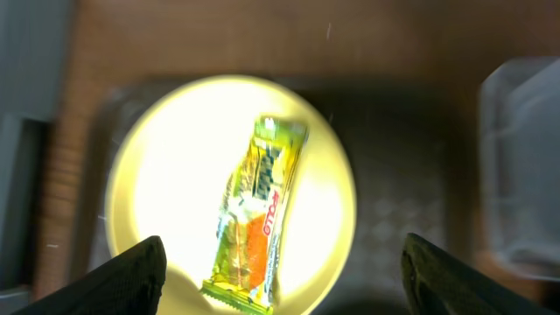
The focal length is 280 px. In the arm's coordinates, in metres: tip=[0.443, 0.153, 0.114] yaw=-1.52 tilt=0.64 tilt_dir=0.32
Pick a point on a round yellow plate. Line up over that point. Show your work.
Round yellow plate: pixel (184, 149)
Spot straight below the gripper: (308, 234)
Offset right in the image ≈ -0.098 m
Offset up in the image ≈ 0.064 m
Image right, in the arm's axes = (cos(yaw), sin(yaw)) = (cos(-1.52), sin(-1.52)) = (0.051, -0.999)
Image up, in the arm's axes = (-sin(yaw), cos(yaw)) = (0.999, 0.051)
Move = offset right · image right + offset up · image up = -0.098 · (0.051, -0.999) + 0.064 · (0.999, 0.051) = (0.059, 0.101) m
New position = tip + move = (0.443, 0.153) + (0.059, 0.101) = (0.502, 0.254) m
Length of the move = √(0.059² + 0.101²) = 0.117 m
Lined up to begin with (within 0.02 m)? 0.117 ≥ 0.02, so no
